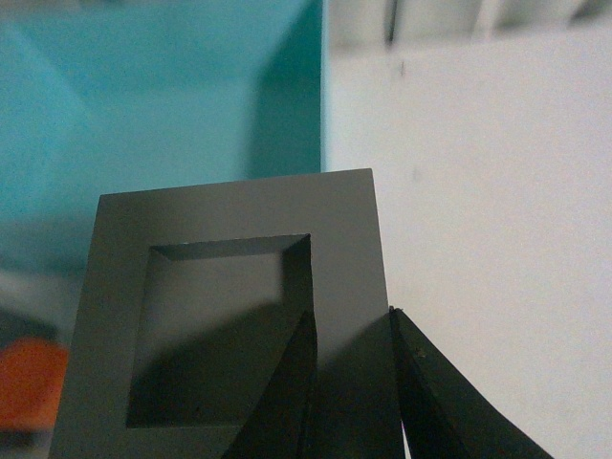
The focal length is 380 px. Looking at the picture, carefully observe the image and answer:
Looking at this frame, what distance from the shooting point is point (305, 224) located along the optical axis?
0.349 ft

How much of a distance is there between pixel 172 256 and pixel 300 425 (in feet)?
0.233

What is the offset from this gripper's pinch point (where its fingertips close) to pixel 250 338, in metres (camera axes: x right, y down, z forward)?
(-0.024, 0.007, 0.006)

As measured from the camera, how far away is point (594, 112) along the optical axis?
0.355m

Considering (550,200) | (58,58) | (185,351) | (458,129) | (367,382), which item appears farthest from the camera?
(58,58)

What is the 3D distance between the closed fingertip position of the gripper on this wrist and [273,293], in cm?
2.1

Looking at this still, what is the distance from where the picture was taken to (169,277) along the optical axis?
11.6 centimetres

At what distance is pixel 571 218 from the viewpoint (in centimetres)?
30.8

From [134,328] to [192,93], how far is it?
0.384 metres

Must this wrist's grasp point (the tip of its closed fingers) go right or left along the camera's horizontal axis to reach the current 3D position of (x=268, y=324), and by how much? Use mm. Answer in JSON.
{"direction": "left", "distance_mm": 19}

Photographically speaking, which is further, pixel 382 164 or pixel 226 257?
pixel 382 164

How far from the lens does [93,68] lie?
406 millimetres

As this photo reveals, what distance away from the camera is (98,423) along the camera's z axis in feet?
0.302

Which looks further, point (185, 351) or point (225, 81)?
point (225, 81)

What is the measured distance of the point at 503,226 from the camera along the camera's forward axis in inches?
12.36

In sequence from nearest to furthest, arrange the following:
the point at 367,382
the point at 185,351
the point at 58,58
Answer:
the point at 367,382 < the point at 185,351 < the point at 58,58

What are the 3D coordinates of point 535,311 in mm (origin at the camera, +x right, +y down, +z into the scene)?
(169, 57, 277)

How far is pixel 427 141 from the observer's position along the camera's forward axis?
14.51 inches

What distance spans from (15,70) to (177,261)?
0.394m

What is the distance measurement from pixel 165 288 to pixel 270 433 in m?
0.065

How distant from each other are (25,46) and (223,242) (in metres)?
0.426

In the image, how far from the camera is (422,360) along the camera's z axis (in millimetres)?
78

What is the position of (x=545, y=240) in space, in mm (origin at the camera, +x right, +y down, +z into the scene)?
(192, 5, 303)

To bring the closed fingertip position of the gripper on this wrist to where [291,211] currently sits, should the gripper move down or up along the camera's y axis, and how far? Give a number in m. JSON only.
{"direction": "up", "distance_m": 0.029}

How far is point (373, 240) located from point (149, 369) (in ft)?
0.229

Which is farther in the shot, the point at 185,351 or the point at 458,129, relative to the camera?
the point at 458,129

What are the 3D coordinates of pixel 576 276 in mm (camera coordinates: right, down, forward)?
(204, 32, 285)
